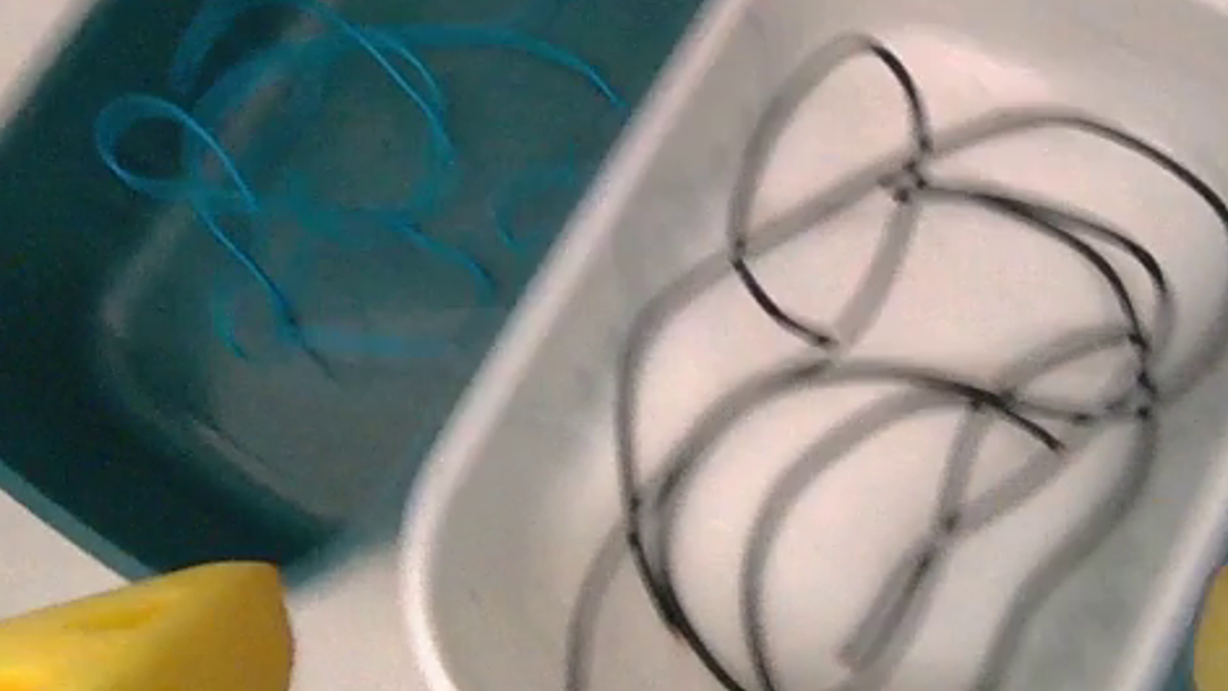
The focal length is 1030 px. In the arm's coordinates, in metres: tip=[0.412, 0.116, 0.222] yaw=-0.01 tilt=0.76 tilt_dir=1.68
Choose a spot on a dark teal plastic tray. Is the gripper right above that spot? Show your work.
Dark teal plastic tray: pixel (71, 368)
Where the gripper would land: (820, 576)
Gap right in the image ~ -0.232 m
Gap up in the image ~ 0.058 m
Image right, in the arm's axes = (cos(yaw), sin(yaw)) = (cos(-0.01), sin(-0.01)) = (1.000, -0.010)
Image up, in the arm's axes = (-sin(yaw), cos(yaw)) = (0.010, 1.000)
Move = gap right * image right + gap up * image up = -0.232 * (1.000, -0.010) + 0.058 * (0.010, 1.000) = (-0.231, 0.060) m
Target = tip + move = (0.412, 0.116) + (-0.231, 0.060) = (0.181, 0.176) m
Distance to move = sqrt((-0.231)**2 + 0.060**2) = 0.239 m
Lined up (within 0.02 m)? 0.239 >= 0.02, so no
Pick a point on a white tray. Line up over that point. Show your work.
White tray: pixel (1010, 6)
Where the gripper would land: (820, 576)
Gap right in the image ~ 0.058 m
Gap up in the image ~ 0.158 m
Image right, in the arm's axes = (cos(yaw), sin(yaw)) = (cos(-0.01), sin(-0.01)) = (1.000, -0.010)
Image up, in the arm's axes = (-sin(yaw), cos(yaw)) = (0.010, 1.000)
Move = gap right * image right + gap up * image up = 0.058 * (1.000, -0.010) + 0.158 * (0.010, 1.000) = (0.060, 0.157) m
Target = tip + move = (0.412, 0.116) + (0.060, 0.157) = (0.472, 0.273) m
Distance to move = sqrt(0.060**2 + 0.157**2) = 0.168 m
Lined up before moving (within 0.02 m)? 0.168 >= 0.02, so no
